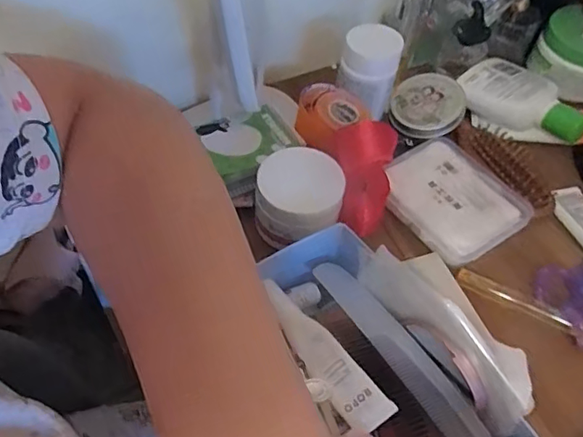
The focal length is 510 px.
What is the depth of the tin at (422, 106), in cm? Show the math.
Endpoints: (389, 106), (466, 106)
Physical size ≈ 7.5 cm
Size in pixels = 466 - 389 = 77 px
Depth = focal length · physical size / size in pixels = 510 · 7.5 / 77 = 49.7 cm
